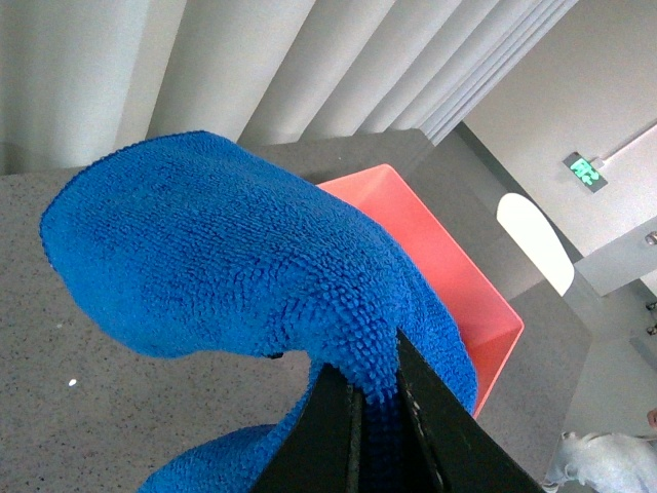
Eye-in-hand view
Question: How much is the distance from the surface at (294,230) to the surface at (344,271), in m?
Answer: Approximately 0.022m.

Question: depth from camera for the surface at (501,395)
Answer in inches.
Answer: About 25.1in.

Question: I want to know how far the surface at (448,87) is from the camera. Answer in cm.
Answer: Roughly 85.0cm from the viewpoint.

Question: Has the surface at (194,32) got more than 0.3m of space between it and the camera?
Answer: yes

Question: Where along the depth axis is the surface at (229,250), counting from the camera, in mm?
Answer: Around 104mm.

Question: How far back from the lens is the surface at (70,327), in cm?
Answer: Its depth is about 37.3cm.

